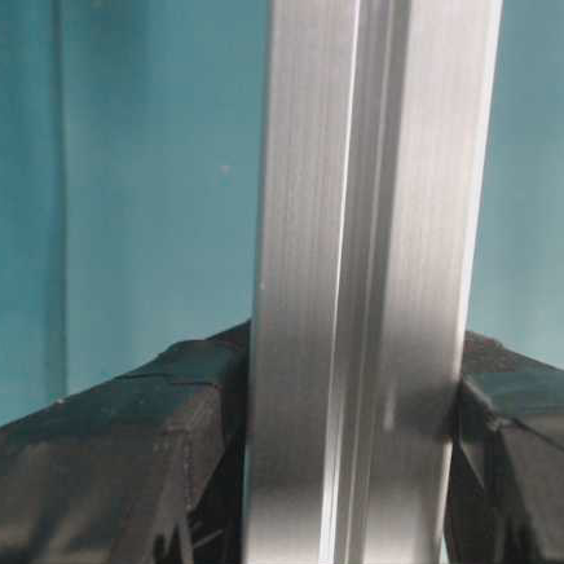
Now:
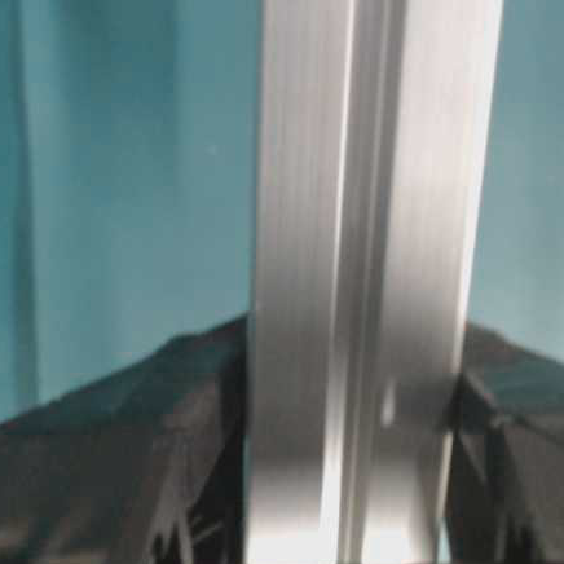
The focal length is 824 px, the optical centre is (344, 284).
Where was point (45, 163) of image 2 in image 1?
[87, 198]
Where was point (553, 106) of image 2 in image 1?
[517, 153]
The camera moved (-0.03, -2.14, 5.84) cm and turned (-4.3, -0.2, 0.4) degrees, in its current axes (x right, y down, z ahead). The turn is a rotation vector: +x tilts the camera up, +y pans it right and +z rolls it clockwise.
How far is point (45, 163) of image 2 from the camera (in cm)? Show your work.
Same point in image 1: (87, 198)
Lens distortion: small
Corrected for the turn = (87, 198) rotated by (4.3, 0.2, -0.4) degrees = (87, 137)
Parallax in x = 87 - 45 = 42 px
Pixels from centre = 87 - 344 = -257 px
Depth = (focal length * move right - pixels from centre * move ahead) / parallax = (824 * (-0.03) - (-257) * 5.84) / 42 = (-24.72 - (-1500.88)) / 42 = 1476.16 / 42 = 35.1 cm
